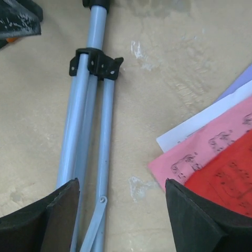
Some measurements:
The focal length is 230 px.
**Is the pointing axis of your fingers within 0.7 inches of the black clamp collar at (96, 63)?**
nope

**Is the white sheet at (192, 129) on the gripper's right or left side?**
right

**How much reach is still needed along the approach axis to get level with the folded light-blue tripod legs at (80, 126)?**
0.101 meters

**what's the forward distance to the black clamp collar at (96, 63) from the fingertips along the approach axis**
0.150 meters

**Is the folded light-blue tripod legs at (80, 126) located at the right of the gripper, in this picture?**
nope

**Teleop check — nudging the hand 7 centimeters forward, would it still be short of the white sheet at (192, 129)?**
yep

